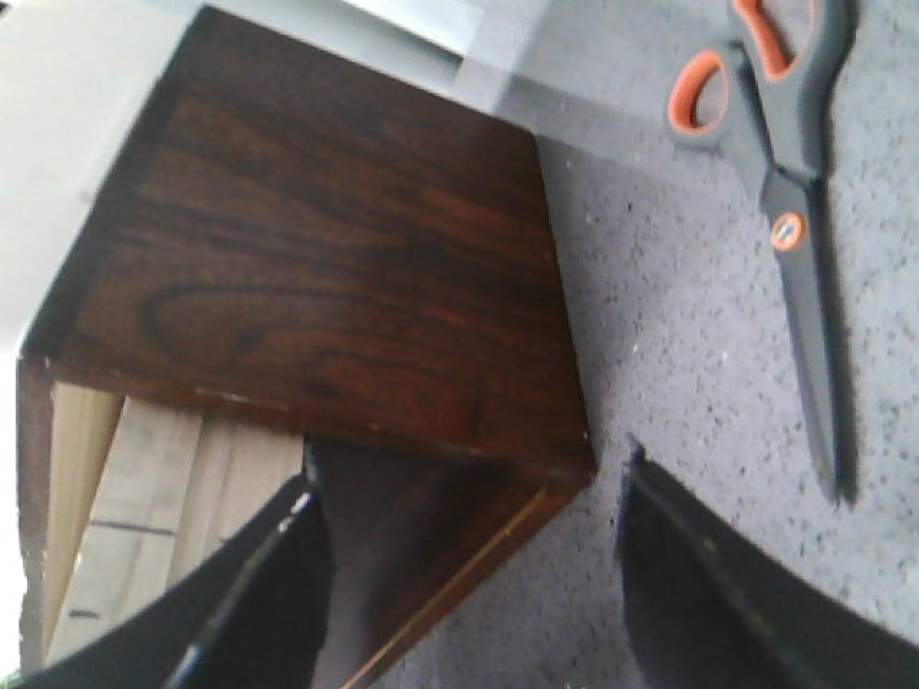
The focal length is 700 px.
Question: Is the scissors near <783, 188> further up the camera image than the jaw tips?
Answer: yes

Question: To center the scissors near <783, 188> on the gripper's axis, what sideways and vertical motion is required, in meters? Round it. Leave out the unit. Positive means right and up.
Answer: (0.09, 0.04)

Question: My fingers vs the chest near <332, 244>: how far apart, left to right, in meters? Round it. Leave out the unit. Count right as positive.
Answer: -0.05

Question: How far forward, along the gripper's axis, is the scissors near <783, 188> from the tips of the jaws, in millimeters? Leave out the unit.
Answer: 107

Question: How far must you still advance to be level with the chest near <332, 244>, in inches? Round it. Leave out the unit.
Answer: 8

